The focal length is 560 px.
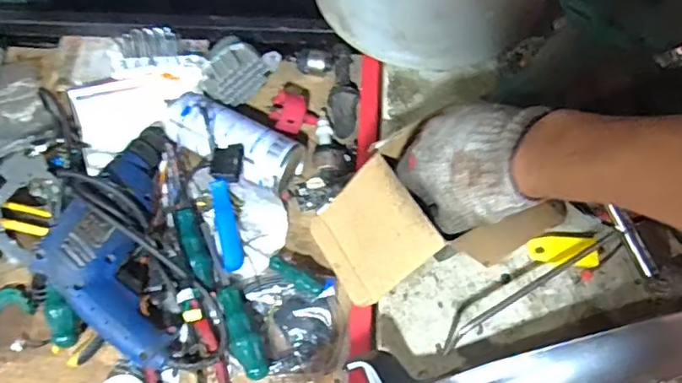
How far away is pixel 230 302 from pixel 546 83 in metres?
0.370

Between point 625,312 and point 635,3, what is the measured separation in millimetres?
256

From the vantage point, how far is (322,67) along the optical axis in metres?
0.704

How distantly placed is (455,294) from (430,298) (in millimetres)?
21

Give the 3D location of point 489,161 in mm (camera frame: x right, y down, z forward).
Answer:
(104, -21, 396)

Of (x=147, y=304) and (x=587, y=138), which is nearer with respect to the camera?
(x=587, y=138)

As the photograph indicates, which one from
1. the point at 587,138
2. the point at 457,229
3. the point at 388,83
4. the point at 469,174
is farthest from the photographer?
the point at 388,83

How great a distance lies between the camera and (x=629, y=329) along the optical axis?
424 millimetres

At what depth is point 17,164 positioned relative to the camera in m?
0.623

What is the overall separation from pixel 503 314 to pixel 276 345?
24.1 centimetres

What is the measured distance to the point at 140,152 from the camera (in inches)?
25.26

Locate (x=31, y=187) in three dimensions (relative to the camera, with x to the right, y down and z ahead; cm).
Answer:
(-36.0, -0.4, 65.6)

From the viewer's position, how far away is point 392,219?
47.1cm

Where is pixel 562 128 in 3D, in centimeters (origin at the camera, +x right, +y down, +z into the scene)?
(14.2, -4.0, 36.1)

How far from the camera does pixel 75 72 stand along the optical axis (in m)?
0.716

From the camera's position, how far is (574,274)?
487 mm

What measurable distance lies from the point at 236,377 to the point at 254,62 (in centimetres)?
34.9

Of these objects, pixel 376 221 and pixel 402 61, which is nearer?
pixel 376 221

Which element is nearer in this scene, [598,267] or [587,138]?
[587,138]

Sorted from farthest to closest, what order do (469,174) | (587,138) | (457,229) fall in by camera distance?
(457,229) > (469,174) > (587,138)

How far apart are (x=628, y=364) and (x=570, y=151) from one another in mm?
185

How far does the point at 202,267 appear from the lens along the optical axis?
1.979 feet

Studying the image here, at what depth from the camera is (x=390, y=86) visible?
56.5cm
